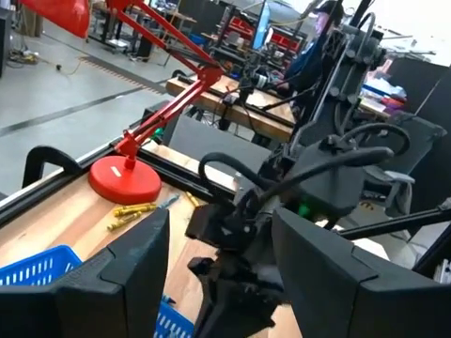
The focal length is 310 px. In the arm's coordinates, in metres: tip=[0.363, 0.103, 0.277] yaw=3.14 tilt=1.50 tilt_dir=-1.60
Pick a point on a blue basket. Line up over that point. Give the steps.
Blue basket: at (36, 270)
Going straight down, the gripper lands: below the image
Offset right in the image ~ -0.122 m
Offset up in the image ~ 0.181 m
Image right, in the arm's axes = (cos(yaw), sin(yaw)) = (cos(3.14), sin(3.14)) = (-1.000, 0.002)
Image up, in the arm's axes = (-sin(yaw), cos(yaw)) = (-0.002, -1.000)
Move = offset right * image right + offset up * image up = -0.122 * (-1.000, 0.002) + 0.181 * (-0.002, -1.000) = (0.122, -0.181) m
New position = tip + move = (0.363, 0.103) + (0.122, -0.181) = (0.485, -0.078) m
Distance to move = sqrt(0.122**2 + (-0.181)**2) = 0.218 m
Already lined up (within 0.02 m)? 0.218 >= 0.02, so no
